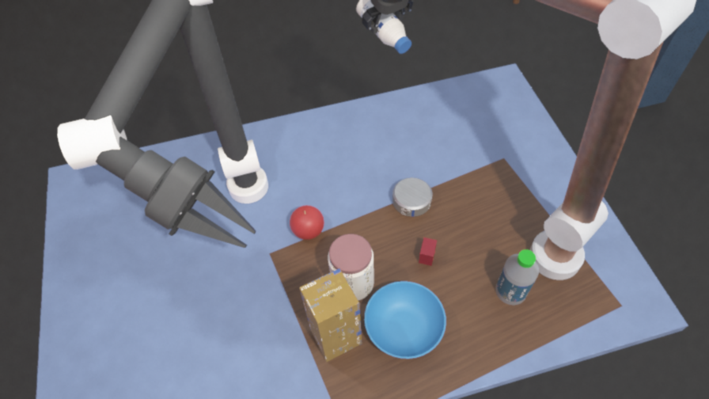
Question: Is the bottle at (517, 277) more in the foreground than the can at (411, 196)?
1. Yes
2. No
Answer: 1. Yes

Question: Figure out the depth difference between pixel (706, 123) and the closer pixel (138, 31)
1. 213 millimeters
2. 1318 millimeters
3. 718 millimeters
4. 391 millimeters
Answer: 2. 1318 millimeters

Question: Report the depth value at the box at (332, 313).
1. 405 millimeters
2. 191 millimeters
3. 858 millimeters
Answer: 3. 858 millimeters

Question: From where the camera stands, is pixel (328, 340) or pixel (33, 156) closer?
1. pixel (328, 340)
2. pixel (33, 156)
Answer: 1. pixel (328, 340)

